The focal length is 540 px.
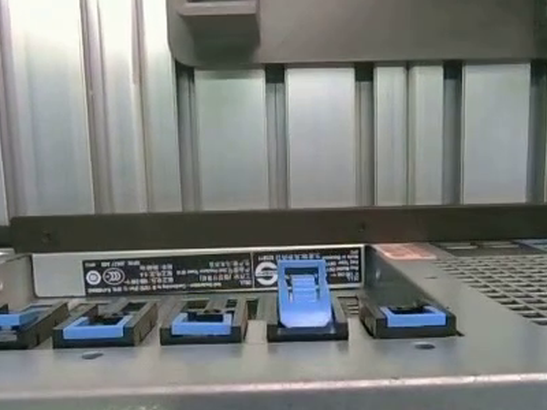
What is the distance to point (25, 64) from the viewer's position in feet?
0.800

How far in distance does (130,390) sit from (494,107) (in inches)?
8.57

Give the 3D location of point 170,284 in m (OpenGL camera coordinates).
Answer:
(-0.044, -0.035, -0.231)

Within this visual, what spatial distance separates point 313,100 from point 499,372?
18.0 cm

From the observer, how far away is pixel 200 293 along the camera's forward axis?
0.231m

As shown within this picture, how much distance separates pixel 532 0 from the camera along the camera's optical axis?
9.34 inches

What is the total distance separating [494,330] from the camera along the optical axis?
0.102 metres

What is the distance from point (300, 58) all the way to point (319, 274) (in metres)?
0.142

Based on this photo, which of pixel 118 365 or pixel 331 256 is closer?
pixel 118 365

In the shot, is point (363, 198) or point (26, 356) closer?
point (26, 356)

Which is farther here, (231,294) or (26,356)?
(231,294)

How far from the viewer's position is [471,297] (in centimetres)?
13.1

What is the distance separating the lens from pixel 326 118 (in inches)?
9.63

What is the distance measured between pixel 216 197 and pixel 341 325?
0.151 metres

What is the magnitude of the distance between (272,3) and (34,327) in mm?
179

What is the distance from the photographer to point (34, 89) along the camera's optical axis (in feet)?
0.801

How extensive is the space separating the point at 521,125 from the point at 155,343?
0.208 m

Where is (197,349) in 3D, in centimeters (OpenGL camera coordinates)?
(-1.4, -2.6, -9.6)

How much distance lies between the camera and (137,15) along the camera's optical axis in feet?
0.796

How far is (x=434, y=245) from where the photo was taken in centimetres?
22.4

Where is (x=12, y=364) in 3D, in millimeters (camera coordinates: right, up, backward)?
(-45, -27, -91)
